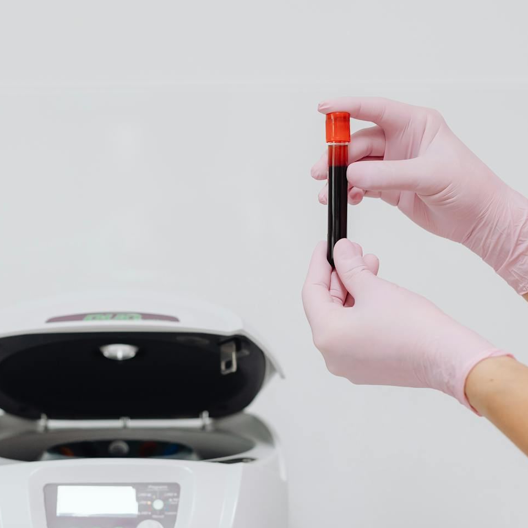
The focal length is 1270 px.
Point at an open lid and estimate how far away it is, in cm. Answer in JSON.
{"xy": [116, 357], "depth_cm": 104.4}
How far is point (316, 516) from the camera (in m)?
1.245
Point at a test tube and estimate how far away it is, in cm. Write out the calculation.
Pixel: (337, 175)
Endpoints: (332, 265), (338, 112)
Size in the image = sqrt((338 - 332)^2 + (265 - 112)^2) = 153 px
Actual size ≈ 11.3 cm
Distance = focal length * actual size / size in the image = 1270 * 11.3 / 153 = 93.8 cm
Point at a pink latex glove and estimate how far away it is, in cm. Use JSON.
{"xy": [446, 190], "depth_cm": 100.1}
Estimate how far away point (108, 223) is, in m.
1.232
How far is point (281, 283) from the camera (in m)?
1.231
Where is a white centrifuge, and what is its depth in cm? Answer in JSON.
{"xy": [115, 488], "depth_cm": 97.9}
